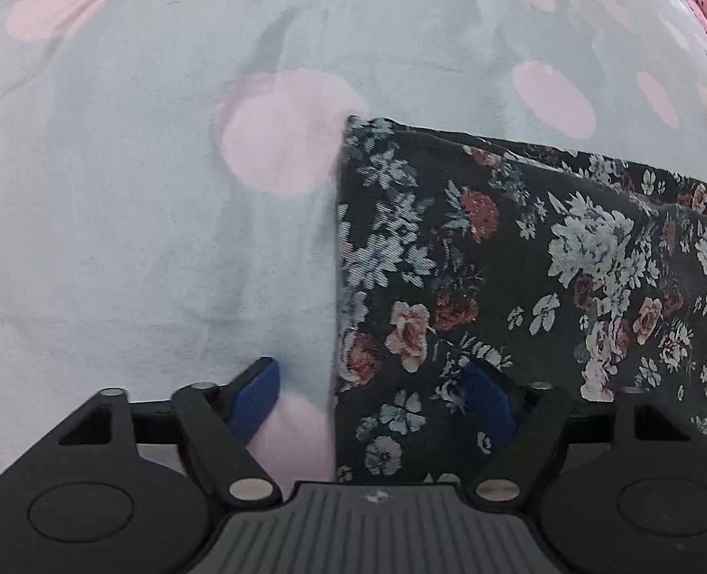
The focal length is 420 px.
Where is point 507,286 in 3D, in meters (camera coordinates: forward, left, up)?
(0.160, -0.061, 0.000)

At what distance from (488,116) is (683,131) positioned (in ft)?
0.877

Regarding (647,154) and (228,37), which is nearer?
(228,37)

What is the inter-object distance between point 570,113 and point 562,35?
0.104m

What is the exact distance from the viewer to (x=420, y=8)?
229 millimetres

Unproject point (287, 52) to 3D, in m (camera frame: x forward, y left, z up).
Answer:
(0.190, 0.035, 0.120)

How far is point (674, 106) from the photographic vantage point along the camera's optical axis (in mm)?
309

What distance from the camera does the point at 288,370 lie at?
0.488ft

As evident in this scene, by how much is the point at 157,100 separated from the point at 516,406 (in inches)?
7.35

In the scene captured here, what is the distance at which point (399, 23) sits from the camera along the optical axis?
0.218m

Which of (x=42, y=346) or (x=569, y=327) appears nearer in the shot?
(x=42, y=346)

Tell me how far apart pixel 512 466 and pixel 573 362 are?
122 mm

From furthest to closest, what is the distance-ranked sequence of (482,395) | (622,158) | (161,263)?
1. (622,158)
2. (161,263)
3. (482,395)

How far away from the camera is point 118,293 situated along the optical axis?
0.140 meters

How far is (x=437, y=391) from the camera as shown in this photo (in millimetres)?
148

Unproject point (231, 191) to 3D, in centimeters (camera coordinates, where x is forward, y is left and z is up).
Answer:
(16.3, 5.0, 3.8)

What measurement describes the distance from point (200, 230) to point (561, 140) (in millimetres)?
214

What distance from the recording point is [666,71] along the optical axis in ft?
1.095

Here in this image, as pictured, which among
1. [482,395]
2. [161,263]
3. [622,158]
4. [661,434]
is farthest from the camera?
[622,158]

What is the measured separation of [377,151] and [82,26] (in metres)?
0.185

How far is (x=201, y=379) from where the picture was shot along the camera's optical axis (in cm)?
14.0

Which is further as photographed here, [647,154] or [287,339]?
[647,154]

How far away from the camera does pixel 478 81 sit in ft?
0.726
